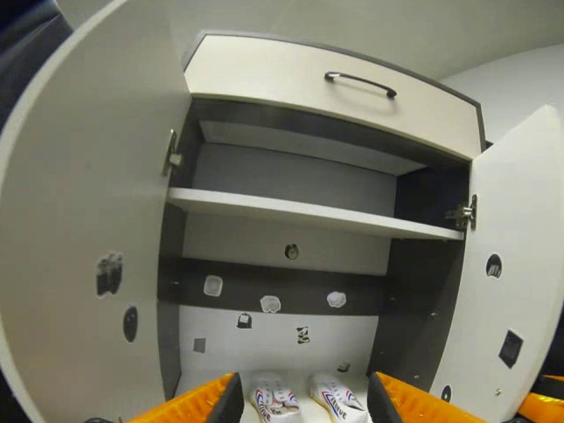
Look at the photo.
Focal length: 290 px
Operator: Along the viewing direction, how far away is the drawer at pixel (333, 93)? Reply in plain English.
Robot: Looking through the camera, the drawer at pixel (333, 93) is about 37.9 centimeters away.
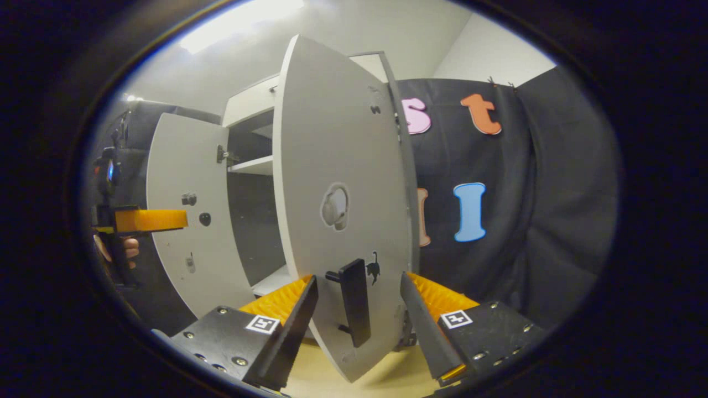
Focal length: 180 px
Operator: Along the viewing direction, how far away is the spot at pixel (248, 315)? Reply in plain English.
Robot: Looking through the camera, the spot at pixel (248, 315) is about 6.4 centimeters away.
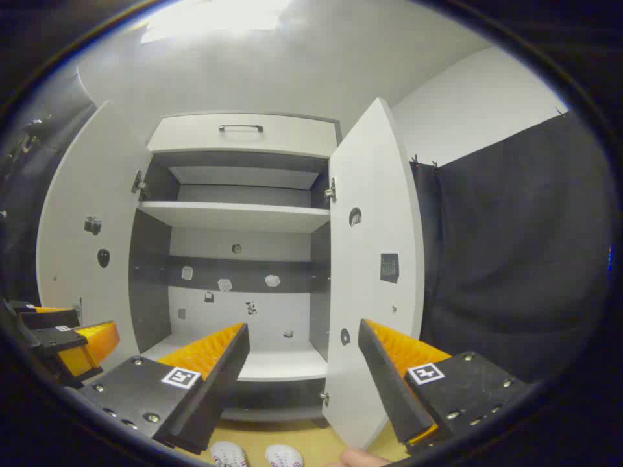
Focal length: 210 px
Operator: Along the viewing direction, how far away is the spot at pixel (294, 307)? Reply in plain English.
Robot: Looking through the camera, the spot at pixel (294, 307) is about 67.4 centimeters away.
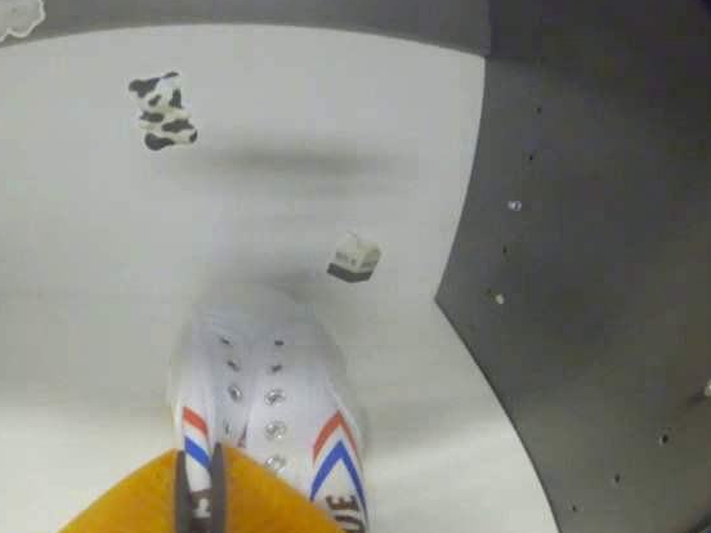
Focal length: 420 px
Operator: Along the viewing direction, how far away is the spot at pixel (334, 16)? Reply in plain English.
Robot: Looking through the camera, the spot at pixel (334, 16) is about 20.0 centimeters away.
